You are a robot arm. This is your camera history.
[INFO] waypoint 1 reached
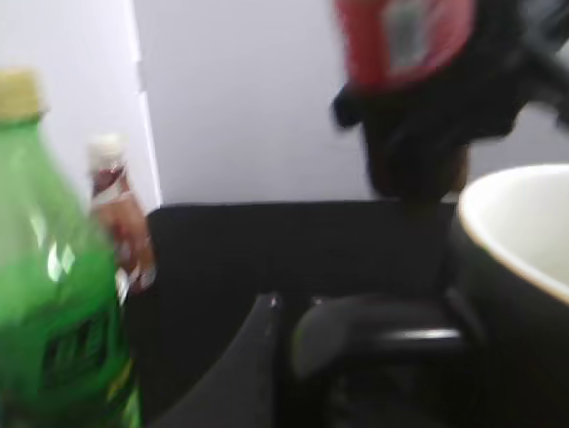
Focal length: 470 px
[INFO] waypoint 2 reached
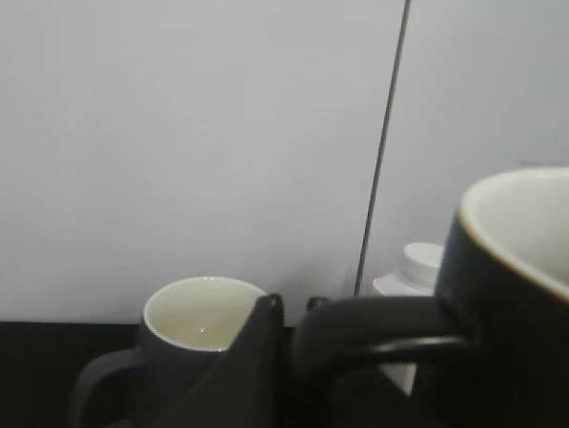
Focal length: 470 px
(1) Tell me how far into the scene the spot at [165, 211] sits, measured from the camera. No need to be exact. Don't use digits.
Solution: Seventeen inches.
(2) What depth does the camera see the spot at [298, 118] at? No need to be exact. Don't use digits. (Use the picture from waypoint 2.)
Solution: Sixteen inches.
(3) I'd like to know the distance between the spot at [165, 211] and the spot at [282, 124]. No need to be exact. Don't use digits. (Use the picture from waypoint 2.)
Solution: Five inches.
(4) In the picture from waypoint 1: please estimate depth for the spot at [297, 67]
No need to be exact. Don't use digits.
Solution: Twenty-five inches.
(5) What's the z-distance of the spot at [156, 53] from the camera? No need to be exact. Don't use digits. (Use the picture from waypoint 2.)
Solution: Fifteen inches.
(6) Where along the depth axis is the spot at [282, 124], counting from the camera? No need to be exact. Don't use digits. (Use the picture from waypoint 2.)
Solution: Sixteen inches.
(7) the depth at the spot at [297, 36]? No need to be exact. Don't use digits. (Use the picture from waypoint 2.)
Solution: Fifteen inches.
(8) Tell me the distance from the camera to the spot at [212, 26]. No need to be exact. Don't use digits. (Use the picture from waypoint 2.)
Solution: Fifteen inches.
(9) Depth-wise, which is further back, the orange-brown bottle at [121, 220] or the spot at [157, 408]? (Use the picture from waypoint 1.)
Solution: The orange-brown bottle at [121, 220].
